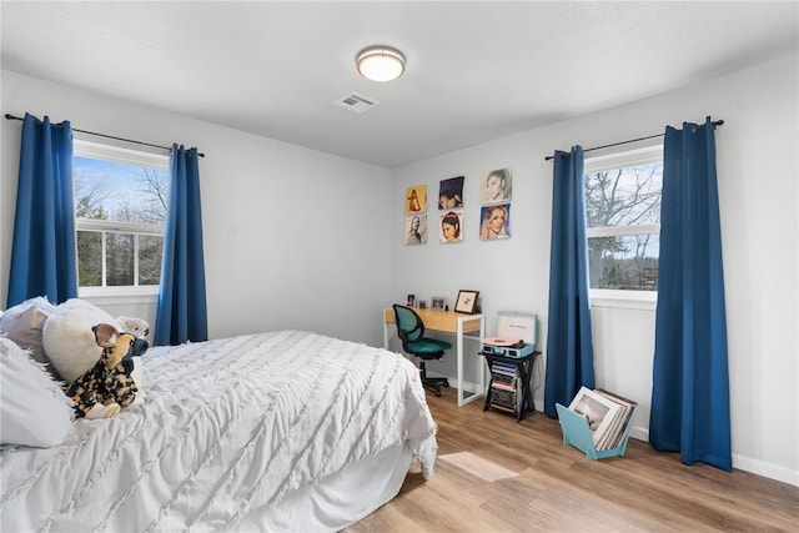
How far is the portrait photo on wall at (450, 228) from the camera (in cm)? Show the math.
Endpoints: (451, 210), (451, 243)
Physical size ≈ 35.2 cm
Size in the image = 243 − 210 = 33 px
Focal length ≈ 380 px
Distance = focal length × physical size ÷ size in the image = 380 × 35.2 ÷ 33 = 405.3 cm
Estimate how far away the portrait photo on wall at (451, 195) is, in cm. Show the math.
Endpoints: (451, 177), (451, 209)
Physical size ≈ 33.2 cm
Size in the image = 209 − 177 = 32 px
Distance = focal length × physical size ÷ size in the image = 380 × 33.2 ÷ 32 = 394.3 cm
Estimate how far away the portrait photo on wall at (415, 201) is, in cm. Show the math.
Endpoints: (415, 185), (415, 214)
Physical size ≈ 33.3 cm
Size in the image = 214 − 185 = 29 px
Distance = focal length × physical size ÷ size in the image = 380 × 33.3 ÷ 29 = 436.3 cm
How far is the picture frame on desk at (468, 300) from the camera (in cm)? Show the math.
Endpoints: (455, 302), (477, 302)
Physical size ≈ 22.5 cm
Size in the image = 477 − 455 = 22 px
Distance = focal length × physical size ÷ size in the image = 380 × 22.5 ÷ 22 = 388.6 cm
